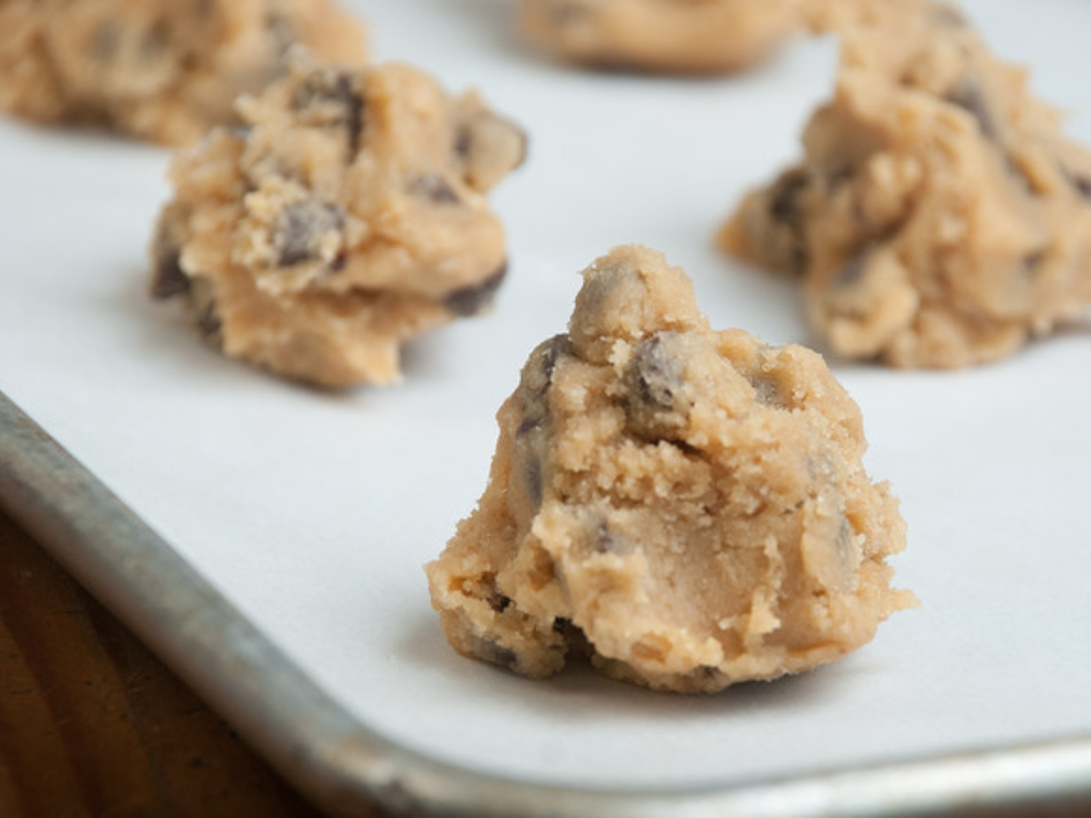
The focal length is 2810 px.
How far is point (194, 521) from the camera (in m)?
0.290
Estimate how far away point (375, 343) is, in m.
0.330
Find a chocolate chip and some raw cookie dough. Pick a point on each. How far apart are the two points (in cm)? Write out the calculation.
Chocolate chip: at (655, 390), depth ≈ 26.1 cm
Raw cookie dough: at (672, 503), depth ≈ 26.1 cm
Gap in the image plane ≈ 1.1 cm
Depth gap = 26.1 - 26.1 = 0.0 cm
Straight-line distance = √(gap in the image plane² + depth gap²) = √(1.1² + 0.0²) = 1.1 cm
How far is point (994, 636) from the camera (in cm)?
27.6
